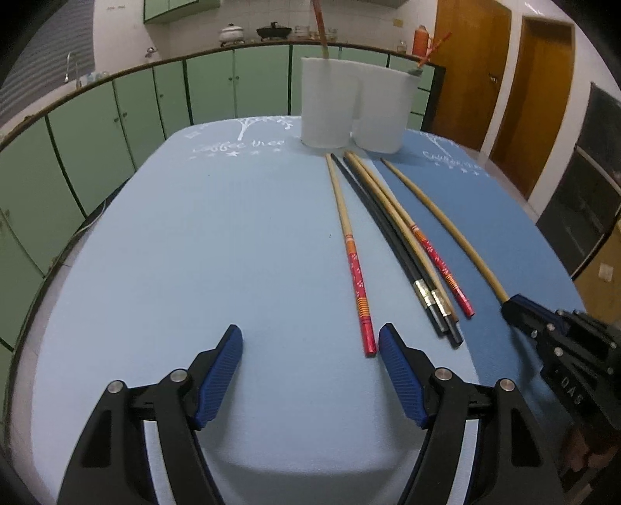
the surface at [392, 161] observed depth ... 11 in
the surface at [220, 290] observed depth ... 6 in
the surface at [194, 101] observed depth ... 62 in
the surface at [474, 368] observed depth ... 4 in
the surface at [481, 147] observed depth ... 79 in
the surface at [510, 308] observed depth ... 5 in
